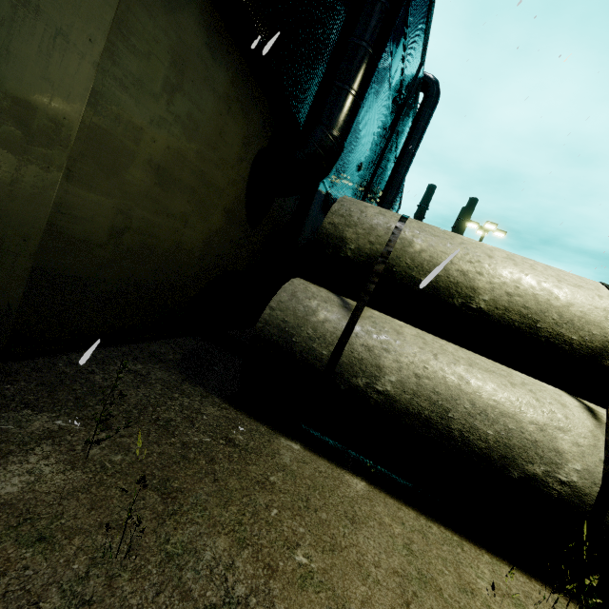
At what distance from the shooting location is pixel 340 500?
3.24m

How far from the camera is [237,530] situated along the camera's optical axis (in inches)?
94.9

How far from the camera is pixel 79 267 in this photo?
3811mm

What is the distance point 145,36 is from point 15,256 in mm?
2763

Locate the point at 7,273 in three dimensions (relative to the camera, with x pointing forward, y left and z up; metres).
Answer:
(2.95, 2.88, 0.30)

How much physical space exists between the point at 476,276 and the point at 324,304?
2272 millimetres

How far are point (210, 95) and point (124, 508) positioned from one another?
17.0 feet

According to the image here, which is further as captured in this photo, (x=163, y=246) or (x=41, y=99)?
(x=163, y=246)

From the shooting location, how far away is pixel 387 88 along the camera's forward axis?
1291 cm

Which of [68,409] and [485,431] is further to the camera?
[485,431]

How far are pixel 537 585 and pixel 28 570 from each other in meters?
4.55

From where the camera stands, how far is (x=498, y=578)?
10.2 ft

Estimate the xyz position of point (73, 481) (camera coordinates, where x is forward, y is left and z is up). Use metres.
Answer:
(2.25, 1.71, -1.30)

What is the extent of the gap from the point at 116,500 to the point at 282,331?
241 centimetres

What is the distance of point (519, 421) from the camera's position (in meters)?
3.50

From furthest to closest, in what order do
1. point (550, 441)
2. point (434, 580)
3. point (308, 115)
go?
point (308, 115), point (550, 441), point (434, 580)

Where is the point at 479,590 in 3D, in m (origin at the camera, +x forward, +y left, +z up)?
(2.84, -1.63, -2.66)

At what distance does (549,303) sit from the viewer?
422cm

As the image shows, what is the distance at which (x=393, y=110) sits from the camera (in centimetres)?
1606

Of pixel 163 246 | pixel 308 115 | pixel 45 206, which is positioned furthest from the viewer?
pixel 308 115

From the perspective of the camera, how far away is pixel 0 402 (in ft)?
8.73

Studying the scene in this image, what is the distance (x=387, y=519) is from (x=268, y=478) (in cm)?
137

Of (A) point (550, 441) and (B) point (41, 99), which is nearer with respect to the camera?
(B) point (41, 99)
